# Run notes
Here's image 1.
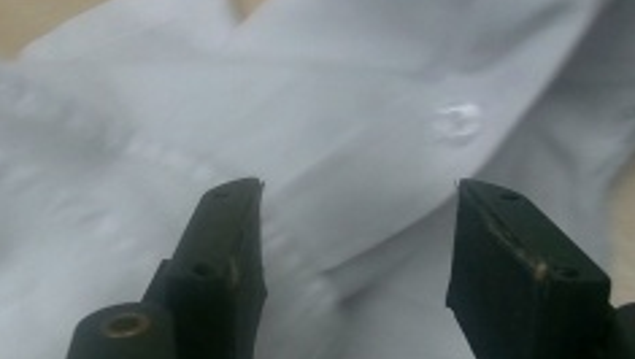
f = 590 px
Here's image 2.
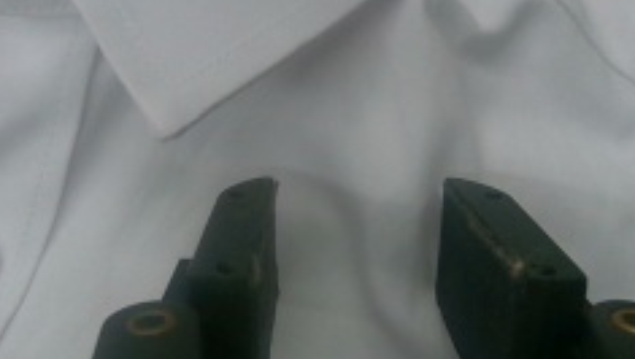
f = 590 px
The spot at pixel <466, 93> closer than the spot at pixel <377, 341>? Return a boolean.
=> false
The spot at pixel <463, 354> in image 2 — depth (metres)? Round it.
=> 0.09
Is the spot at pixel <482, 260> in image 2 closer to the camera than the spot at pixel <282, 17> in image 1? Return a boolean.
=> true
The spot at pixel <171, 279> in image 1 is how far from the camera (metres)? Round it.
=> 0.07
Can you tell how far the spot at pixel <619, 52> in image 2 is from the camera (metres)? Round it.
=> 0.13
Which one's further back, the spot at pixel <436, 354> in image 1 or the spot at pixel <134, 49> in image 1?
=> spot at pixel <134, 49> in image 1
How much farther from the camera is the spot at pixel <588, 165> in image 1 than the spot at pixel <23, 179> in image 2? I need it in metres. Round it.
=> 0.06
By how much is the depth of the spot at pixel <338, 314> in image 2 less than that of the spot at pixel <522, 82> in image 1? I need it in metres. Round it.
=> 0.06
